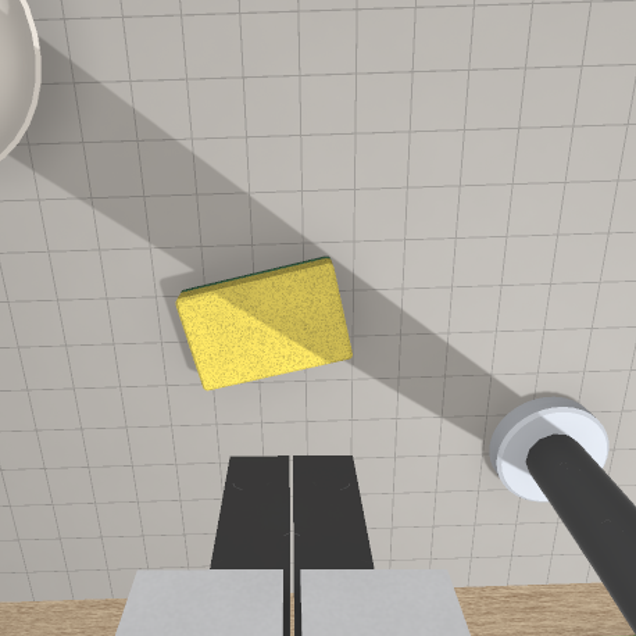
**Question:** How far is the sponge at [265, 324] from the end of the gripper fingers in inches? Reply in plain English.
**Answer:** 10.8 in in a straight line.

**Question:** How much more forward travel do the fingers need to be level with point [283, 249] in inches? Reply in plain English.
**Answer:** About 11.6 in.

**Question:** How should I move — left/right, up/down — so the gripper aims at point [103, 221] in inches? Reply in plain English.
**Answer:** Move 5.2 in left and 0.6 in up to align with point [103, 221].

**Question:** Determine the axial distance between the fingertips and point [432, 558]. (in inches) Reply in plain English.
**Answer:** Around 11.8 in to go.

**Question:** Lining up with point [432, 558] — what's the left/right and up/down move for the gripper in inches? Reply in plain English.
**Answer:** 5.1 in right and 11.5 in down to line up with point [432, 558].

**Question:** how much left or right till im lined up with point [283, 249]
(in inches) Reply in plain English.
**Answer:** Best guess: 0.2 in left.

